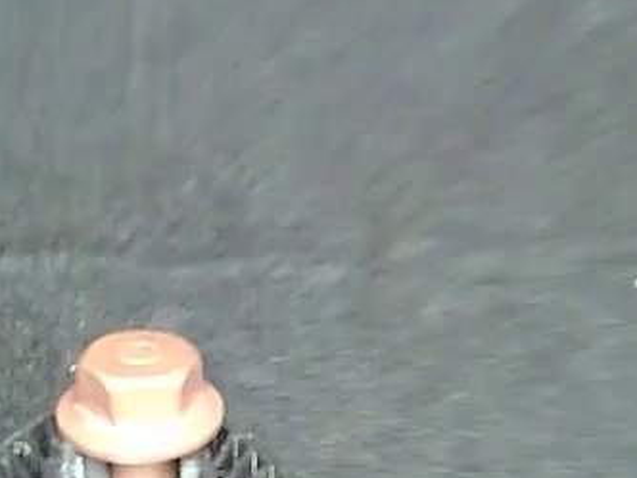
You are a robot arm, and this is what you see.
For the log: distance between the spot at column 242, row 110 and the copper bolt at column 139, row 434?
I'd say 49 mm.
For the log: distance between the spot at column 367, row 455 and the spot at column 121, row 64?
I'd say 76 mm.
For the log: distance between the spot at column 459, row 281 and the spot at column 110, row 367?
I'd say 59 mm.
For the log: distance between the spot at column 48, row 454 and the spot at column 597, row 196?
I'd say 91 mm.
